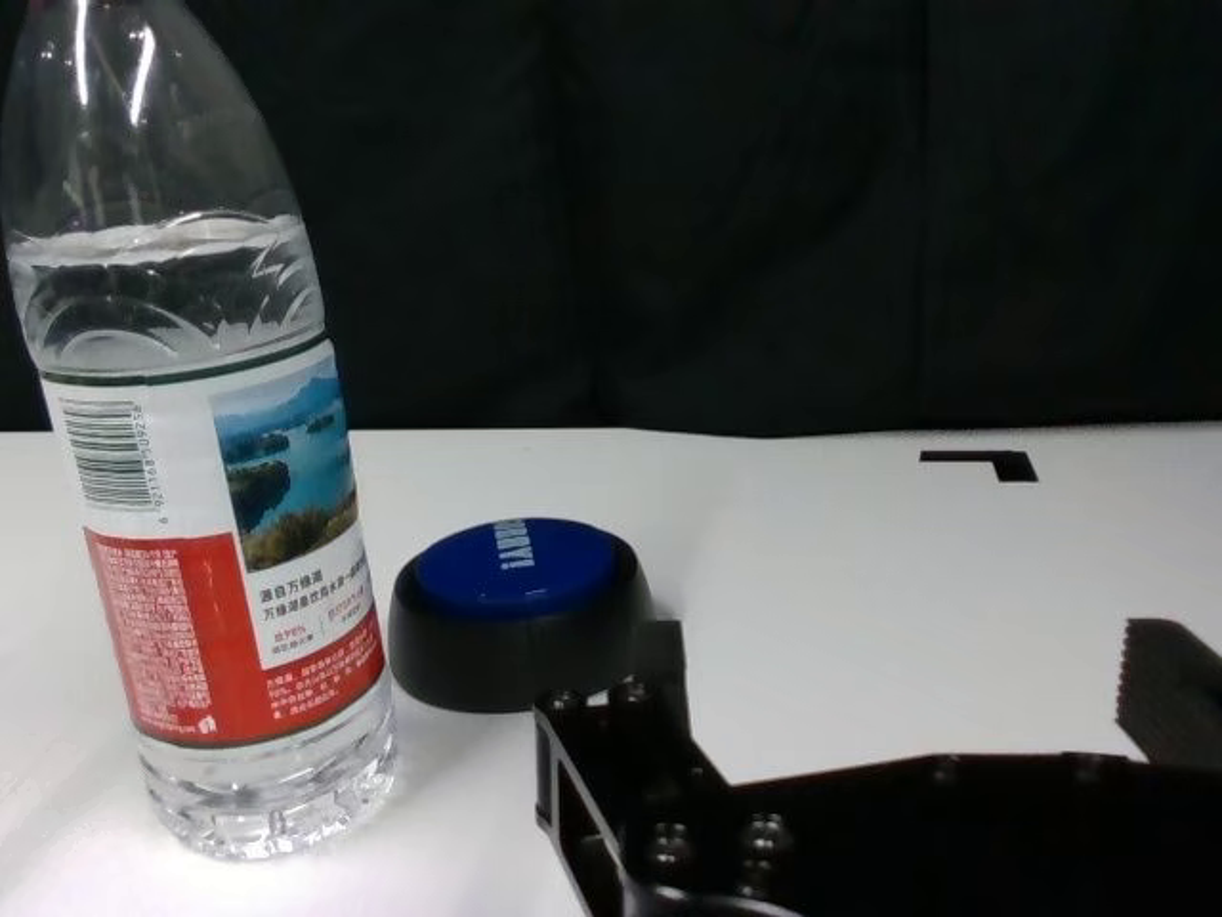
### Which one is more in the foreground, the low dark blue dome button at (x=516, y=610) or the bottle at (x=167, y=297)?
the bottle

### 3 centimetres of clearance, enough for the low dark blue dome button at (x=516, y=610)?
no

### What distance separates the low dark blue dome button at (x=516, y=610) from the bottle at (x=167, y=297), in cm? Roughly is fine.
roughly 14 centimetres

